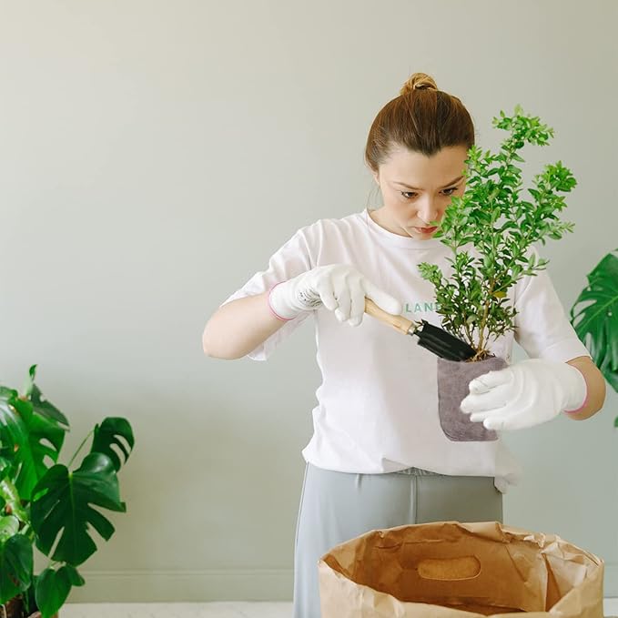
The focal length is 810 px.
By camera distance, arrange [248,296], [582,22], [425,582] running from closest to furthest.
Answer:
[425,582]
[248,296]
[582,22]

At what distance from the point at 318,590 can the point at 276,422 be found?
3.85 ft

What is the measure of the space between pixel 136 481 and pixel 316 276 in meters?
1.53

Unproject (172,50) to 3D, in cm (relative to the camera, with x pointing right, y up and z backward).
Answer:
(-40, 75, -235)

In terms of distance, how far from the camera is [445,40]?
2.33 metres

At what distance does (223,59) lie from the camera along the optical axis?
235 centimetres

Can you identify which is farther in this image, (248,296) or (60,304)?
(60,304)

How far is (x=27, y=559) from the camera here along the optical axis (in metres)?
2.05

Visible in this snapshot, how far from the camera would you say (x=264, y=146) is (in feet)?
7.78

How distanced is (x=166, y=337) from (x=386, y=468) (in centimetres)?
129

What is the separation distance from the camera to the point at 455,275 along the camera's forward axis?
1.06 meters

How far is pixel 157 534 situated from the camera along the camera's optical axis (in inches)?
98.8

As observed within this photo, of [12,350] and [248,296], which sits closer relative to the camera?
[248,296]

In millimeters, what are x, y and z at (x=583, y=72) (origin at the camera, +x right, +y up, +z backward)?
(793, 682, -2332)

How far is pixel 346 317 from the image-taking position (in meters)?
1.17

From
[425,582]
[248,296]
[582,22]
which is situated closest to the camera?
[425,582]

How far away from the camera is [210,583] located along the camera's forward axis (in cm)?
252

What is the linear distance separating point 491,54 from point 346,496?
4.99 ft

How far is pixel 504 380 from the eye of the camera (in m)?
1.04

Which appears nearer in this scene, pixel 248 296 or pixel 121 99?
pixel 248 296

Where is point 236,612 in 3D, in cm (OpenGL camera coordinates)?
(-22, -93, -247)

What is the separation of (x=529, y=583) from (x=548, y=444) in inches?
57.2

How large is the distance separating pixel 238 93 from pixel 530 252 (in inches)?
48.2
